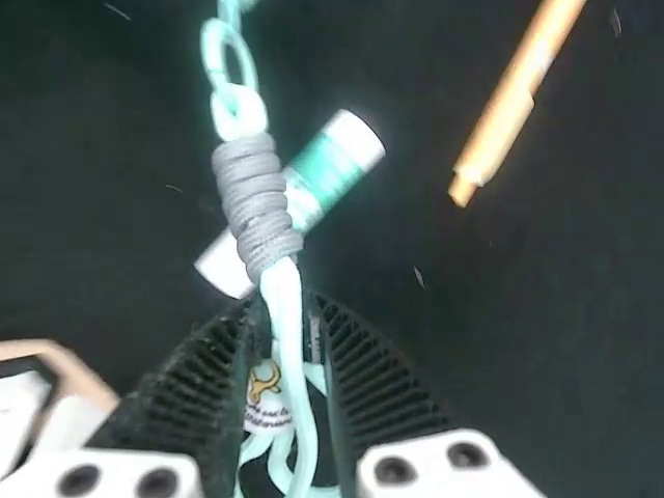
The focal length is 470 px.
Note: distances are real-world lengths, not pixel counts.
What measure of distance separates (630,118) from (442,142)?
4.32 inches

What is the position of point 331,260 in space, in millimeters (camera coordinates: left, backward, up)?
(-2, -202, -8)

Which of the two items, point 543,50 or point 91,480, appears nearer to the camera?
point 91,480

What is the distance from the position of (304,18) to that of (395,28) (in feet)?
0.126

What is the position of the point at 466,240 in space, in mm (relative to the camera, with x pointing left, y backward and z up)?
(-66, -222, 1)

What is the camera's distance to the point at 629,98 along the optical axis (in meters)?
0.238

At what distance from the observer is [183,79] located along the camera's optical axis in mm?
171

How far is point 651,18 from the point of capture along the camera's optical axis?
234 millimetres

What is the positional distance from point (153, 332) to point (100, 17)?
4.50 inches

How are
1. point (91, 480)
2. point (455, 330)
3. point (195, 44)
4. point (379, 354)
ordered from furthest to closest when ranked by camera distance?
point (455, 330) → point (195, 44) → point (379, 354) → point (91, 480)

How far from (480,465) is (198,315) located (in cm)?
13.5

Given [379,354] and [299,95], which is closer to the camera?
[379,354]

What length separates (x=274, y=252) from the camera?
0.416 ft

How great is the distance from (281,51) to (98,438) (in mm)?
147

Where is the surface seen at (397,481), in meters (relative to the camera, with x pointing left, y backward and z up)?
(-0.012, -0.076, -0.038)

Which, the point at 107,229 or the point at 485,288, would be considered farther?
the point at 485,288

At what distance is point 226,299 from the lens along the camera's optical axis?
19.1 cm

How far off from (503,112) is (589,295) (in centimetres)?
11.3

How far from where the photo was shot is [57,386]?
173mm

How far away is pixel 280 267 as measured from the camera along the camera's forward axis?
126mm

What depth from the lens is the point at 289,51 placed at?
0.595 ft

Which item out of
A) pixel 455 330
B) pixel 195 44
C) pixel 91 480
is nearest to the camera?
pixel 91 480

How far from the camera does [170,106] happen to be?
0.563 ft
